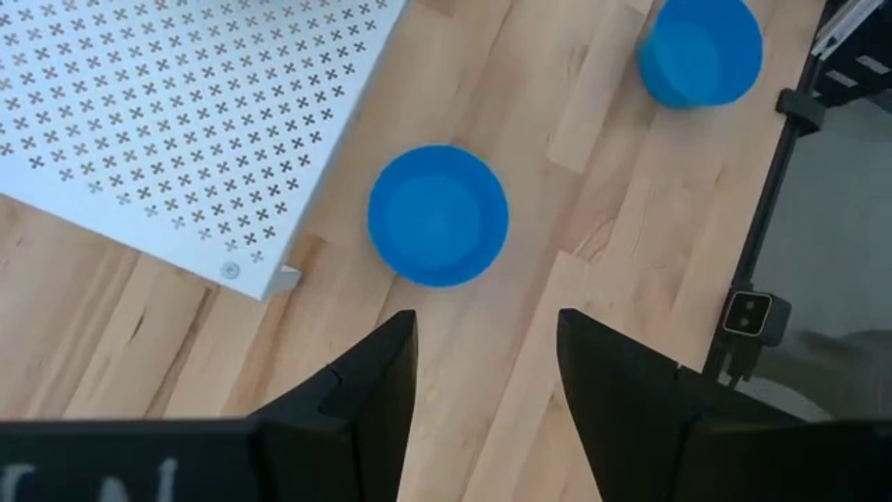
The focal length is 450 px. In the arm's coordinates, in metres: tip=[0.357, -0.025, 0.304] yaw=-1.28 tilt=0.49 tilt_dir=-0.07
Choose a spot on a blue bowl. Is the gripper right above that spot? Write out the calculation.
Blue bowl: pixel (438, 202)
Going straight down, the gripper lands at: (398, 312)
Gap right in the image ≈ 0.036 m
Gap up in the image ≈ 0.102 m
Image right, in the arm's axes = (cos(yaw), sin(yaw)) = (cos(-1.28), sin(-1.28)) = (0.287, -0.958)
Image up, in the arm's axes = (-sin(yaw), cos(yaw)) = (0.958, 0.287)
Move = gap right × image right + gap up × image up = 0.036 × (0.287, -0.958) + 0.102 × (0.958, 0.287) = (0.108, -0.005) m
New position = tip + move = (0.357, -0.025) + (0.108, -0.005) = (0.465, -0.030) m
Length of the move = √(0.108² + (-0.005)²) = 0.108 m
Lined up (within 0.02 m)? 0.108 ≥ 0.02, so no
